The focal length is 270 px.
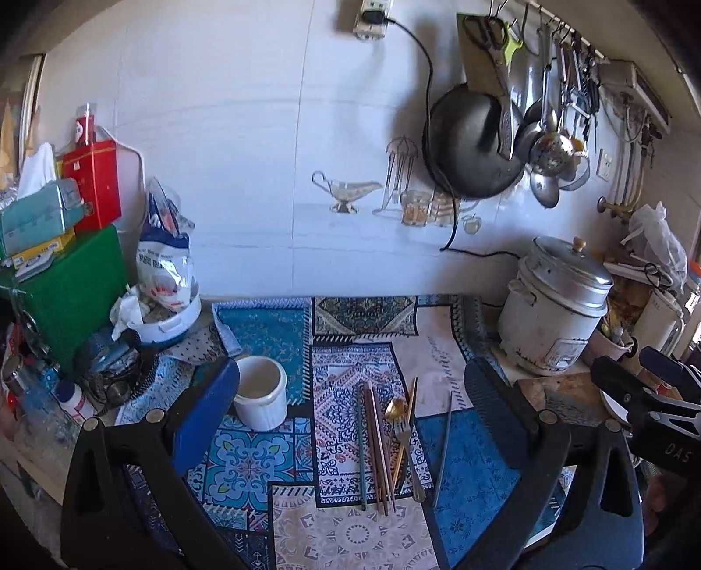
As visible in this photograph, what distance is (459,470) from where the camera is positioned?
1.057 feet

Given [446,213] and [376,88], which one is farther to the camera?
[446,213]

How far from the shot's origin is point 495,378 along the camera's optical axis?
0.090 m

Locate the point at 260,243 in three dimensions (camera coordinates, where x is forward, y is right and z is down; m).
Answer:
(0.531, -0.186, -0.080)

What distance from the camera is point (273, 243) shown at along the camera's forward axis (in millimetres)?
533

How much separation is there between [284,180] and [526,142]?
18.68 inches

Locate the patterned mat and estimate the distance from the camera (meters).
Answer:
[263, 465], 0.311 meters

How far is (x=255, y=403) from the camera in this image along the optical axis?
1.032ft

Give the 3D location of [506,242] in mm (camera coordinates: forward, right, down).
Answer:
(578, 380, -98)

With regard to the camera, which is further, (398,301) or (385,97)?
(398,301)

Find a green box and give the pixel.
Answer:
(66, 281)

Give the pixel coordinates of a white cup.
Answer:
[261,393]

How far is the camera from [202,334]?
51.2cm

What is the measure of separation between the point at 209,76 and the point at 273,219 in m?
0.330

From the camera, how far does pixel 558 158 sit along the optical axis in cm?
38.9

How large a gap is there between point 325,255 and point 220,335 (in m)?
0.275

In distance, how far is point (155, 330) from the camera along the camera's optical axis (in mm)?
392

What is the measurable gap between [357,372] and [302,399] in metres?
0.121

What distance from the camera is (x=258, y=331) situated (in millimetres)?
563

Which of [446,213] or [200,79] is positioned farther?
[446,213]
